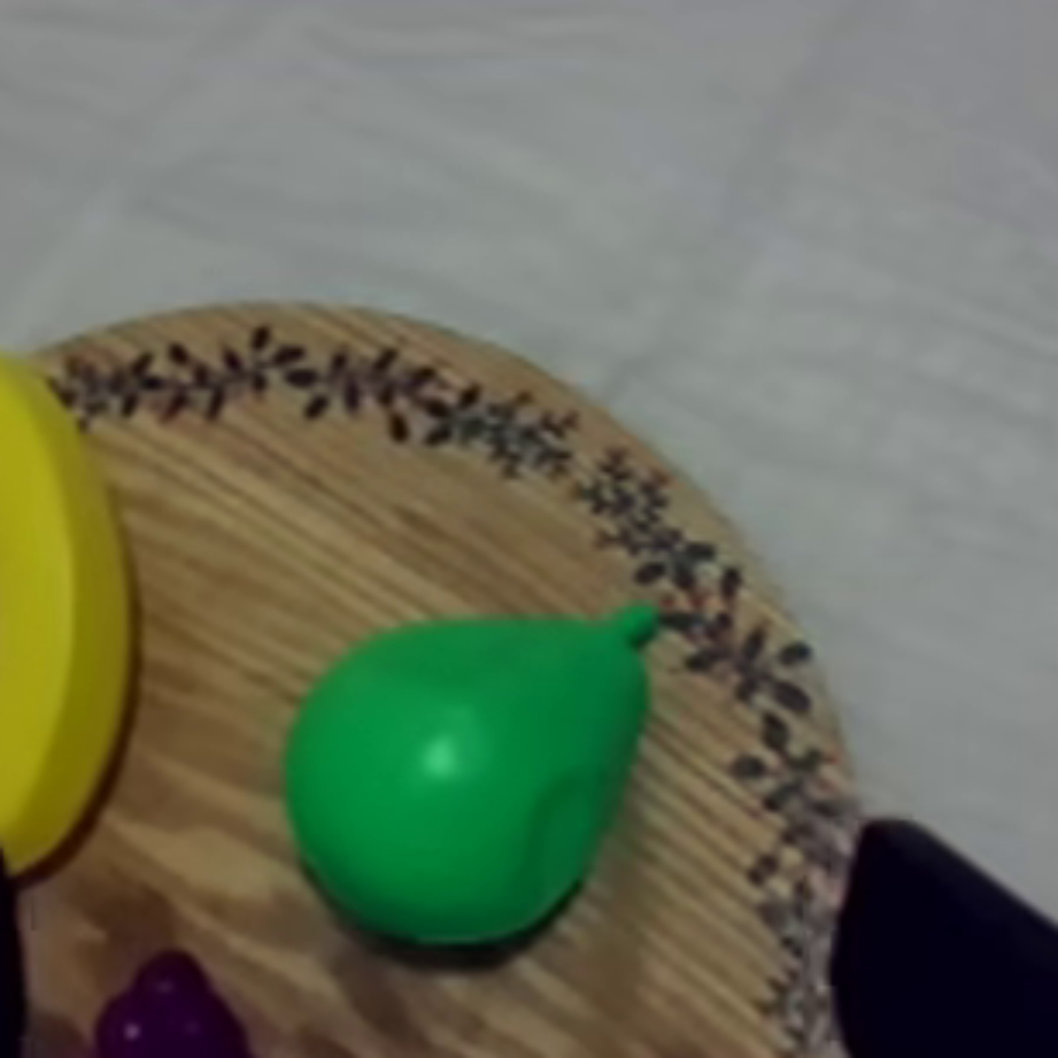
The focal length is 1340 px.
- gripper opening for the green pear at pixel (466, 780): 7.5 centimetres
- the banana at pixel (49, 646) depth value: 31.2 centimetres
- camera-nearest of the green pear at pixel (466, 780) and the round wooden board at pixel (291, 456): the green pear
